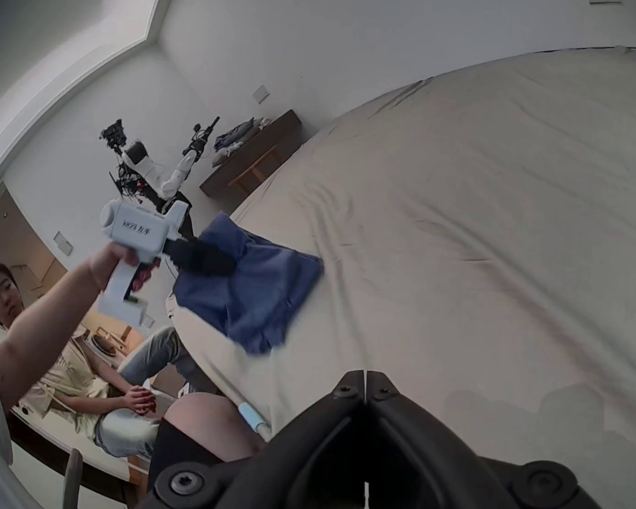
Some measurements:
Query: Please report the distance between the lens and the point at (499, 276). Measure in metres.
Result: 0.196
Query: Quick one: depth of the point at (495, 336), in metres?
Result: 0.166
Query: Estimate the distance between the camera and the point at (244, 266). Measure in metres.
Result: 0.425
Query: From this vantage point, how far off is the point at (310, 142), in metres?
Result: 1.417
